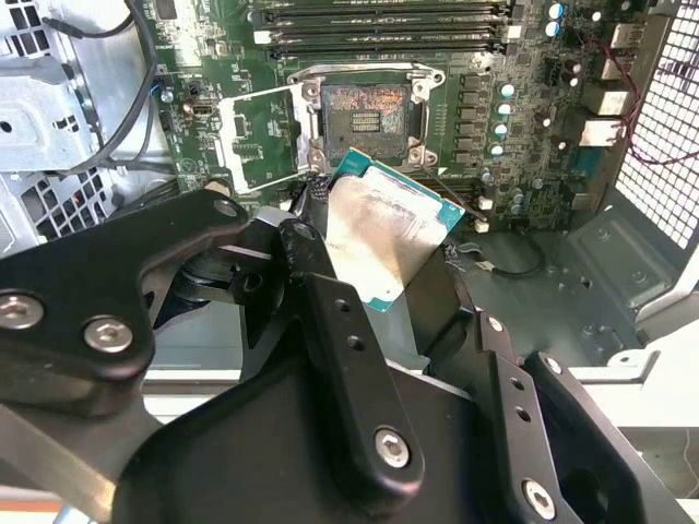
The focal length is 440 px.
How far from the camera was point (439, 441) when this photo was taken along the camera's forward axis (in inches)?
2.96

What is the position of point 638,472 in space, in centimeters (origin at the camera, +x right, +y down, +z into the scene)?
(5.7, 4.2, 8.4)

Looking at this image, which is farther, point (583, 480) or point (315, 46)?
point (315, 46)

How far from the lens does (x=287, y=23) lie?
262 mm

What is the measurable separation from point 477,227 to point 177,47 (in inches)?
9.47

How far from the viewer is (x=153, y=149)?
329mm

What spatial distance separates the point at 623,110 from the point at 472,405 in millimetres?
256

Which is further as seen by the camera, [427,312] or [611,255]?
[611,255]

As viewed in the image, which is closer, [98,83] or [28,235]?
[28,235]

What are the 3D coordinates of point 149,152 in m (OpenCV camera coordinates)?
(-0.152, -0.083, 0.331)

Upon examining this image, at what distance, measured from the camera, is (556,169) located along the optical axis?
316 millimetres

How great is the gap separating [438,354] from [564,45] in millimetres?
242

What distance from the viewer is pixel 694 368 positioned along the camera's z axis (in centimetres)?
22.3

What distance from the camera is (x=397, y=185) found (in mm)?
138

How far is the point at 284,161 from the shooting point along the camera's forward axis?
0.317 meters

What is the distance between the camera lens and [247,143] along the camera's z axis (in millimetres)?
310

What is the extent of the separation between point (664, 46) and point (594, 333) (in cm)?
16.3
